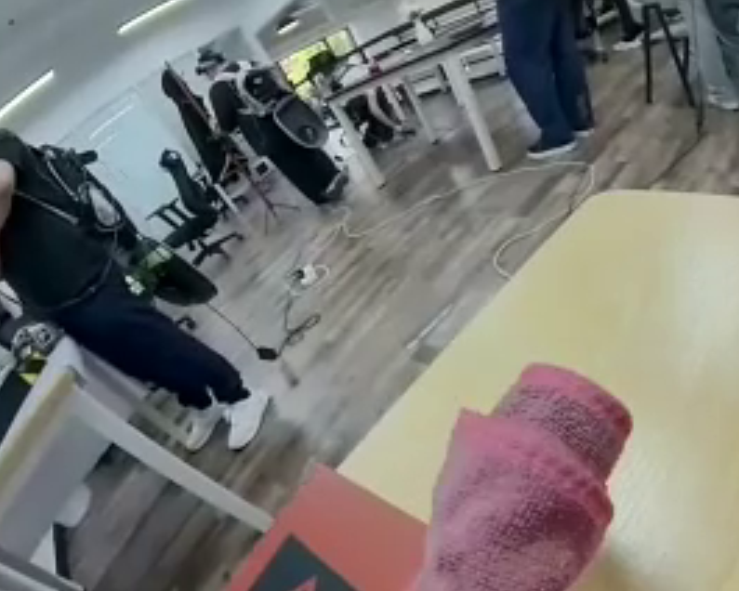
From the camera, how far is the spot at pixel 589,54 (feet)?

~11.8 feet

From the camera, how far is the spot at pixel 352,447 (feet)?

~4.4 feet

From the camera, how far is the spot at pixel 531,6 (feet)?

~6.2 feet

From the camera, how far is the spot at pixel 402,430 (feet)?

~0.8 feet

